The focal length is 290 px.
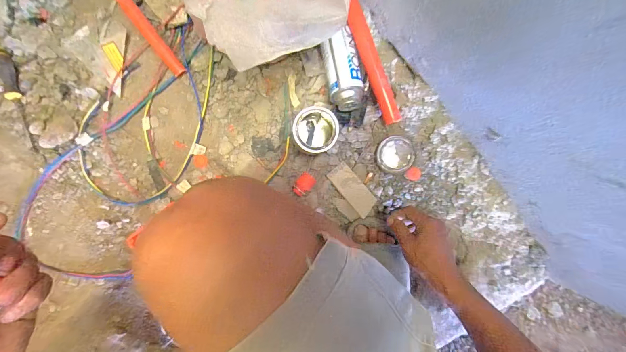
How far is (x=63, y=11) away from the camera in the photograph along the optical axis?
629 millimetres

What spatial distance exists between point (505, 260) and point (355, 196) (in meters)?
0.314

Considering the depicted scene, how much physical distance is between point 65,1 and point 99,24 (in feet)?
0.343

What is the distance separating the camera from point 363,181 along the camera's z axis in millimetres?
614

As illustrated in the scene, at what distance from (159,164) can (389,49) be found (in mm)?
535

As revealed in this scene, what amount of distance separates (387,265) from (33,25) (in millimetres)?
901

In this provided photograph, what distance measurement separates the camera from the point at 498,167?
51.8 centimetres

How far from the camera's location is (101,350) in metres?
0.584

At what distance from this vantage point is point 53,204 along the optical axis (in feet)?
1.981

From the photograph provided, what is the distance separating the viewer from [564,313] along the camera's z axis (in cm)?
65.4

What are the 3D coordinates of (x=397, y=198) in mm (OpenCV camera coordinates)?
(179, 48, 615)

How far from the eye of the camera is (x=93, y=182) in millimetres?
617

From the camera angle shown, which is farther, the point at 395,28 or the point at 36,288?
the point at 395,28

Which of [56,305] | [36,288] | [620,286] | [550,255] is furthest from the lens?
[56,305]

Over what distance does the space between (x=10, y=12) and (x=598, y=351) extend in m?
1.490

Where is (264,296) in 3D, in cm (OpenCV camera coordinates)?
(-3.7, 9.3, 22.5)

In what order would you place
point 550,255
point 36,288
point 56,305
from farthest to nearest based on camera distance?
point 56,305 → point 550,255 → point 36,288

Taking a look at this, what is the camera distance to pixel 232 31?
34.9 cm

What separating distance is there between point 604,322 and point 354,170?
660 mm

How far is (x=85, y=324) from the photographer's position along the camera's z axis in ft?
1.997

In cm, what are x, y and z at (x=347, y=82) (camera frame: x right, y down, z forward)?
(6.4, -17.3, 54.1)

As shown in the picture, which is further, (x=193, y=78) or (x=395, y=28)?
(x=193, y=78)

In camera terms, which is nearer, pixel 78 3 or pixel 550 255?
pixel 550 255
